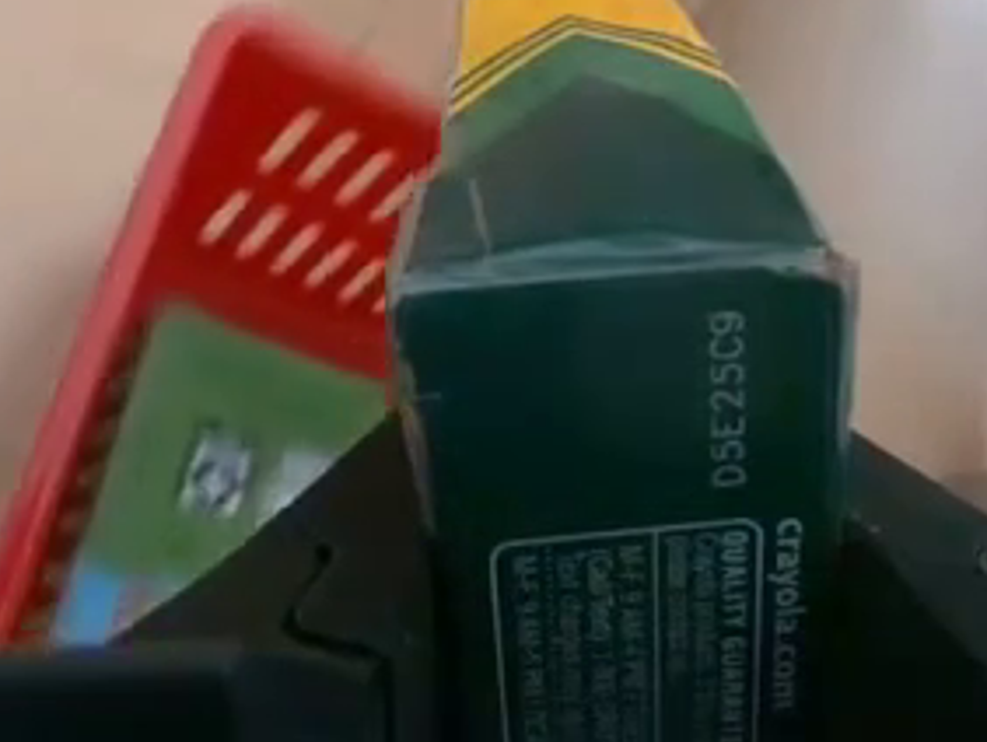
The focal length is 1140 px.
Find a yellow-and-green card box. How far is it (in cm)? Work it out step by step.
Pixel: (621, 278)
Endpoints: (404, 418), (845, 418)
Span in pixels = 845 - 404 = 441 px
Actual span ≈ 2.7 cm
Depth = focal length · actual span / span in pixels = 1140 · 2.7 / 441 = 7.0 cm
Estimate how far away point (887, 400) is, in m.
0.32
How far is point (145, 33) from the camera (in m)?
0.22
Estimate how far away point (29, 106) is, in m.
0.20
